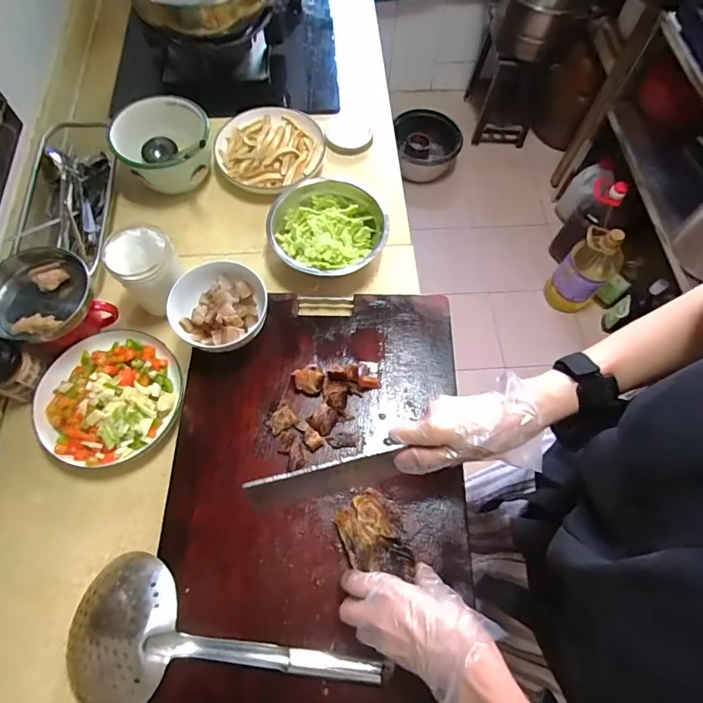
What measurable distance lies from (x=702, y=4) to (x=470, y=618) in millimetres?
1444

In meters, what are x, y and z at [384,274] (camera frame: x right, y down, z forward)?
(0.050, -0.118, 0.675)

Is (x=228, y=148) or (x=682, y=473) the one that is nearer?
(x=682, y=473)

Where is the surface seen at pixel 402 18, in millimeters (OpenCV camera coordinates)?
(186, -1214, 1606)

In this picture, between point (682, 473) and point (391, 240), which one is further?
point (391, 240)

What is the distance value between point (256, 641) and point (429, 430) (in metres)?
0.278

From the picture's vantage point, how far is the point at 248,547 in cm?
49.1

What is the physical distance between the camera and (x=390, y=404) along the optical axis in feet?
1.827

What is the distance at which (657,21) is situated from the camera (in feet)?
3.551

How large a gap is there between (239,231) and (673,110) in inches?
54.35

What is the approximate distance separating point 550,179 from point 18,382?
1.803 metres

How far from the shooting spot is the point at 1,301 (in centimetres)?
53.7

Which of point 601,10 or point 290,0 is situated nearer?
point 290,0

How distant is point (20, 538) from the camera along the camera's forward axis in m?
0.520

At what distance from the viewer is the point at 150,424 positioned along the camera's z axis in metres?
0.554

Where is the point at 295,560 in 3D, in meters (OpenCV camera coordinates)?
(-0.062, 0.232, 0.488)

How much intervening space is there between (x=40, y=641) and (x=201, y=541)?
0.193 meters

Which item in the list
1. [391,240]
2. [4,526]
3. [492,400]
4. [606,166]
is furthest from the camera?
[606,166]

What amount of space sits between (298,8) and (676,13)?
0.909m

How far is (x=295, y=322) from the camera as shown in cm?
60.4

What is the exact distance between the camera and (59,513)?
1.750ft

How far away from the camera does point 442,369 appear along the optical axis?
22.81 inches

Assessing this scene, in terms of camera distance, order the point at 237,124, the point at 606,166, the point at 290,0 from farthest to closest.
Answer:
the point at 606,166
the point at 290,0
the point at 237,124
